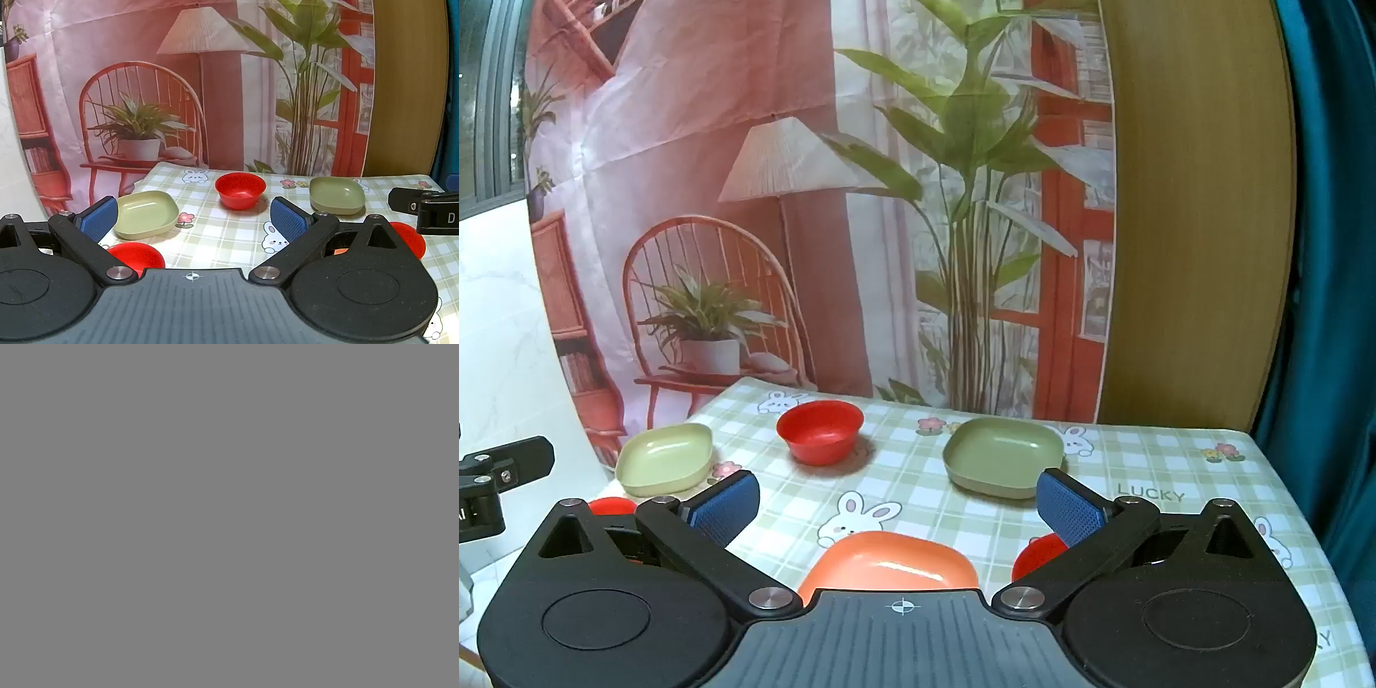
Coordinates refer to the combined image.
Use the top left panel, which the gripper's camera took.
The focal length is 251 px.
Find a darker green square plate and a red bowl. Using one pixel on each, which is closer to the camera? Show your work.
Darker green square plate: pixel (337, 195), depth ~ 55.4 cm
Red bowl: pixel (240, 190), depth ~ 61.3 cm
Compare the depths: 55.4 < 61.3
Answer: darker green square plate
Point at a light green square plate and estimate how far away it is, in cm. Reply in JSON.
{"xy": [146, 215], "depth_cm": 54.6}
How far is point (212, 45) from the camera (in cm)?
63.3
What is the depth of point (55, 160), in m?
0.86
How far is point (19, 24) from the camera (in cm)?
67.6
